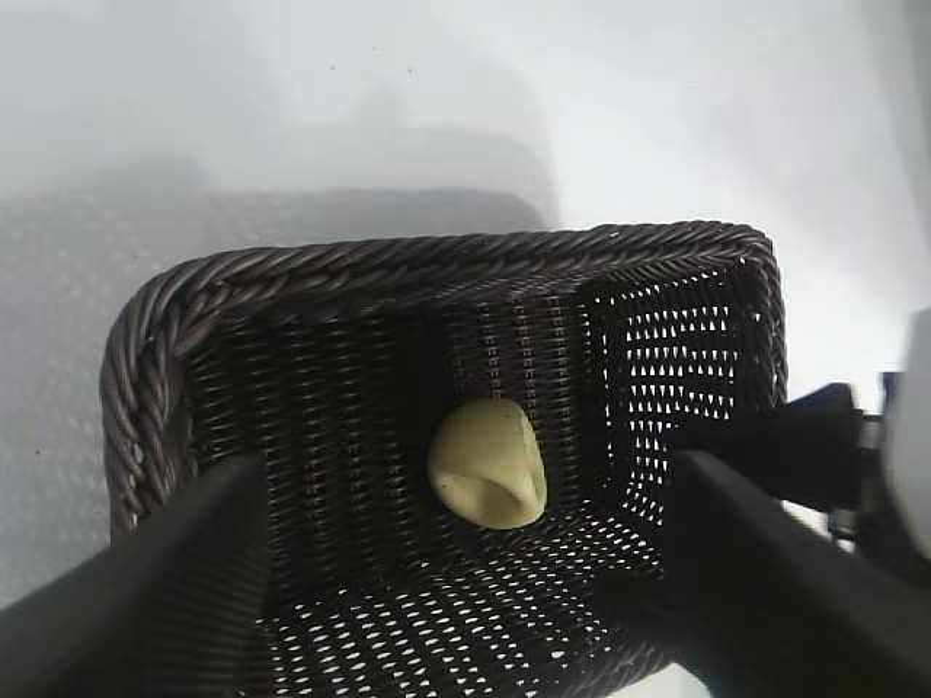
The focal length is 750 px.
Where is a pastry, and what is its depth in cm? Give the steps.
Pixel: (488, 464)
Opposite edges: (468, 403), (502, 528)
Size in pixels = √((502 − 468)² + (528 − 403)²) = 130 px
Physical size ≈ 6.0 cm
Depth = focal length × physical size ÷ size in pixels = 750 × 6.0 ÷ 130 = 34.6 cm
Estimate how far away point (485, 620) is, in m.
0.33
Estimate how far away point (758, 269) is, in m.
0.34
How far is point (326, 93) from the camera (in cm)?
33.1
